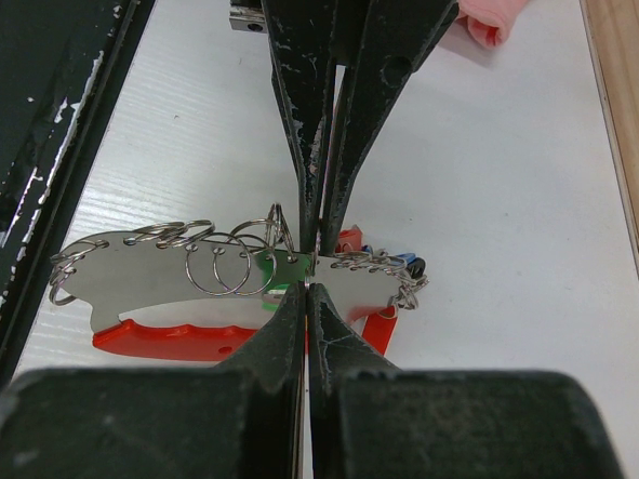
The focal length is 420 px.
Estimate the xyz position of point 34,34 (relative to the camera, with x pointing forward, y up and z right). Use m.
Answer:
(0.226, 0.112, -0.155)

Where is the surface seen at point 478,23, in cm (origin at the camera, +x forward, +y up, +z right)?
(32.8, 16.8, 12.3)

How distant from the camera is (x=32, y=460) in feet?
0.096

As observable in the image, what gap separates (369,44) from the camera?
4.34 inches

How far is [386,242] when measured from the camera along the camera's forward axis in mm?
268

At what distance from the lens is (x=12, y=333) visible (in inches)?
7.59

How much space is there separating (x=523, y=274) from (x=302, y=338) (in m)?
0.250

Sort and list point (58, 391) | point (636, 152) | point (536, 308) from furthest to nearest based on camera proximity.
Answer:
1. point (636, 152)
2. point (536, 308)
3. point (58, 391)

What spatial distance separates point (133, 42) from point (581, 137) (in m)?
0.345

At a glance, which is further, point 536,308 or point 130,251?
point 536,308

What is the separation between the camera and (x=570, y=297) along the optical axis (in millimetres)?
305

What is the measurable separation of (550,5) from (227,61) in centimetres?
30.8

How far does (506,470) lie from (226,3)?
0.307 meters

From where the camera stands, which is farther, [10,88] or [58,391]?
[10,88]

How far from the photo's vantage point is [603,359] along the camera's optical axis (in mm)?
301

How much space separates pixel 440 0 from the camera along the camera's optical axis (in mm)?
100

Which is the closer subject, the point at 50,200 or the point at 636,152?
the point at 50,200

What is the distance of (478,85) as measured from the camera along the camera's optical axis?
1.079ft

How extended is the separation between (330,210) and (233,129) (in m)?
0.130

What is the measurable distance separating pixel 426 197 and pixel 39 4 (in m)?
0.256

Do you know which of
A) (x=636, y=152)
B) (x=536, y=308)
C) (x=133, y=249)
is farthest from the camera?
(x=636, y=152)

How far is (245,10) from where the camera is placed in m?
0.158

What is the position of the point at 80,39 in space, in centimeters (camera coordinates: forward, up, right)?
(23.4, 11.3, -13.4)
